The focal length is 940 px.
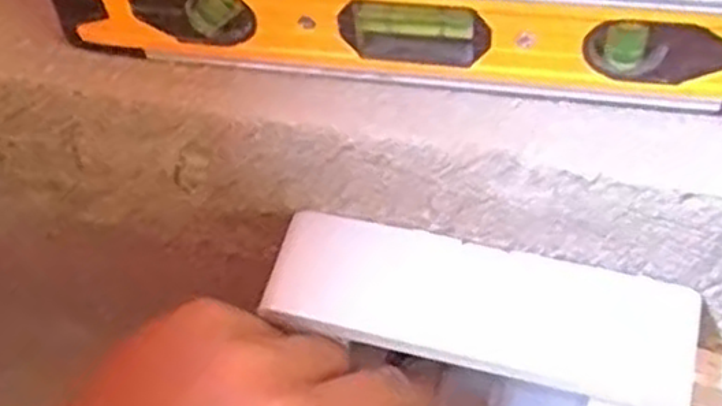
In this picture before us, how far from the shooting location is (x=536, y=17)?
0.240m

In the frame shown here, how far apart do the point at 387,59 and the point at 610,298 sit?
3.87 inches

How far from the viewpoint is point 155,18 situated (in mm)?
270

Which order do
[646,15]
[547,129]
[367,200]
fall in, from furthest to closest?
[367,200] > [547,129] > [646,15]

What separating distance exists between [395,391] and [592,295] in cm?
6.7

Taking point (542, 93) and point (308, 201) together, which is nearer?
point (542, 93)

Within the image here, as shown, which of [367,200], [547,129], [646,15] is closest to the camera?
[646,15]

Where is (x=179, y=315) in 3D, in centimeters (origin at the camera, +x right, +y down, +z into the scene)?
(-4.8, 3.0, 24.7)

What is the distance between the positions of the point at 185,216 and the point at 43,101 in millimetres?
59

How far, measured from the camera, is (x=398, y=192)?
27.8cm

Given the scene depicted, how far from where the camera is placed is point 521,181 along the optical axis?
257 millimetres

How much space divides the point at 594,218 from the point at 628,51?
4.6 centimetres

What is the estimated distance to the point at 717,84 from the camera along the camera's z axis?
0.806 feet

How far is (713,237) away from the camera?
25.4 centimetres

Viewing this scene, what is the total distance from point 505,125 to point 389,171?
3.6 centimetres

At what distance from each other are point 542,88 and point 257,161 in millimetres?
86

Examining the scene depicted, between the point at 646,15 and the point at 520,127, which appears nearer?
the point at 646,15

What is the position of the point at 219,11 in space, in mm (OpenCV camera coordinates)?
(-40, -55, 264)

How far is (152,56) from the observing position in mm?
282

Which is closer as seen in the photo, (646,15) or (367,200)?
(646,15)

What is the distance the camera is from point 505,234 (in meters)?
0.277

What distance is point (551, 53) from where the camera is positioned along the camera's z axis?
250mm

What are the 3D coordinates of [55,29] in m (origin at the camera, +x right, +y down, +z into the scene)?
(-0.094, -0.054, 0.285)
